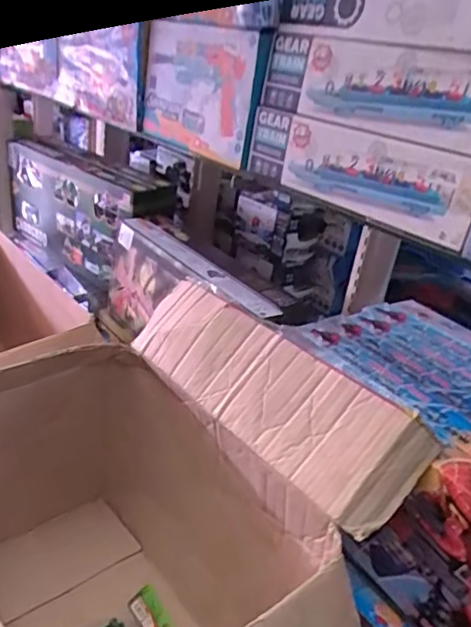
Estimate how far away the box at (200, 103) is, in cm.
72.6
